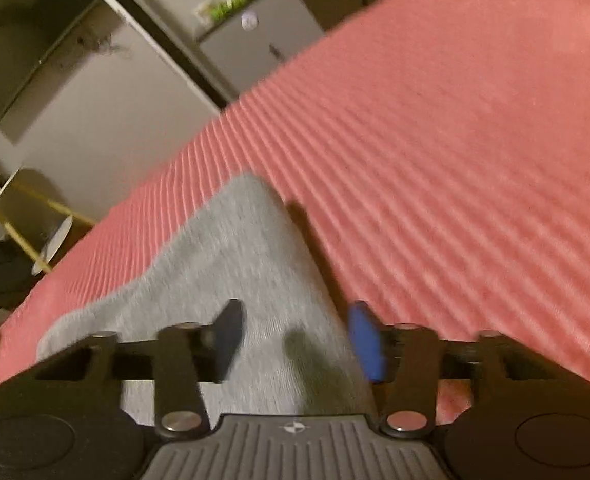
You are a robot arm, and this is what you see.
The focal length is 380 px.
The bedspread located at (494, 157) appears at a camera distance of 21.7 cm.
The distance from the spot at pixel (402, 89) to the bedspread located at (494, 157) is 13.6 cm.
The distance of the spot at pixel (469, 17) from the wall television located at (18, 19) is about 204.2 cm.
Of the pair the wall television located at (18, 19) and the spot at pixel (285, 191), the one farther out is the wall television located at (18, 19).
The Euclidean distance from the spot at pixel (285, 191) to the spot at pixel (99, 13) measures 184.0 cm.
From the lens, the spot at pixel (11, 96) is about 153.1 cm away.
Comparing the spot at pixel (136, 78) with the spot at pixel (469, 17), the nearer to the camera is the spot at pixel (469, 17).
Depth comparison of the spot at pixel (402, 89) and the spot at pixel (99, 13): the farther is the spot at pixel (99, 13).
